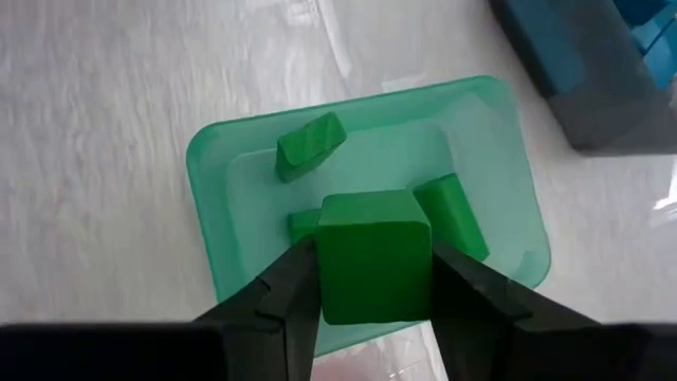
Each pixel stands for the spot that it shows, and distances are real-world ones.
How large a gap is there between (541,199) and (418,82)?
142 millimetres

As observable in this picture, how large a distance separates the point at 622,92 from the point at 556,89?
0.162ft

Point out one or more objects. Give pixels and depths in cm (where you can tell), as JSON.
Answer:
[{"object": "green tray", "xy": [212, 181]}, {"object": "green cube", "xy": [372, 252], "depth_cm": 8.9}]

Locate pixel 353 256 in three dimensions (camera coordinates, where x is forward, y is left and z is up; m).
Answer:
(0.090, -0.004, -0.017)

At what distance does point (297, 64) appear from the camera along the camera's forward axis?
25.3cm

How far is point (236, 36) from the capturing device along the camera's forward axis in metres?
0.246

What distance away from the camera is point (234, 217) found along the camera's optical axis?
0.239m

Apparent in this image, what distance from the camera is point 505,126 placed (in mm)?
281

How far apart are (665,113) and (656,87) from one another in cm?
1.7

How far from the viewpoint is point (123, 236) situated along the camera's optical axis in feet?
0.746

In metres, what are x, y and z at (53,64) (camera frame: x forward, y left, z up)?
(0.224, 0.188, 0.084)

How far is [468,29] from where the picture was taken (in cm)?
27.9

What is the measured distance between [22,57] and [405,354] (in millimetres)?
332

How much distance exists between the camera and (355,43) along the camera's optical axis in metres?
0.262

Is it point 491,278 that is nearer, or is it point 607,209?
point 491,278

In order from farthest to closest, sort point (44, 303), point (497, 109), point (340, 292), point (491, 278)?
point (497, 109) → point (44, 303) → point (340, 292) → point (491, 278)

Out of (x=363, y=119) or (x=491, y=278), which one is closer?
(x=491, y=278)

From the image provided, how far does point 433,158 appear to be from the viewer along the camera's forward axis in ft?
0.879
